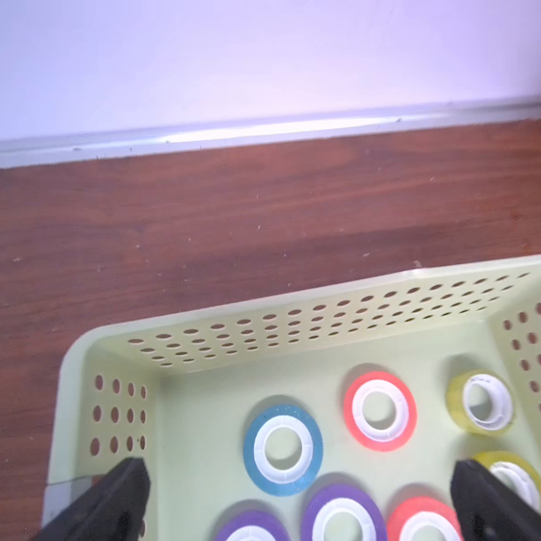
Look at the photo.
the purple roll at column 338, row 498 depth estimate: 0.20 metres.
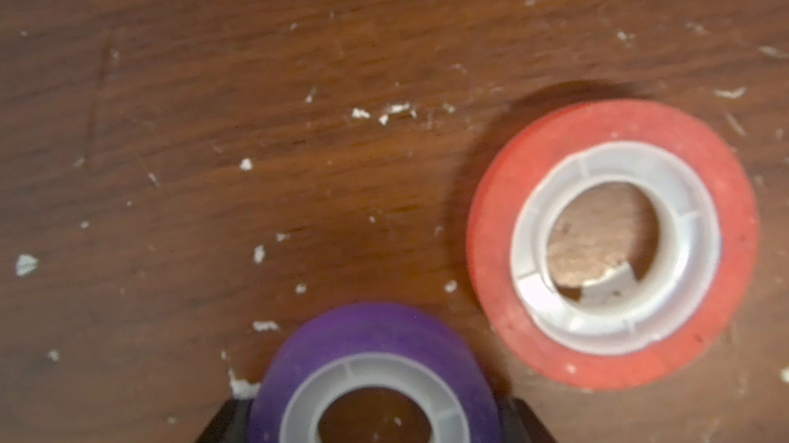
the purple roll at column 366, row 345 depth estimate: 0.08 metres.
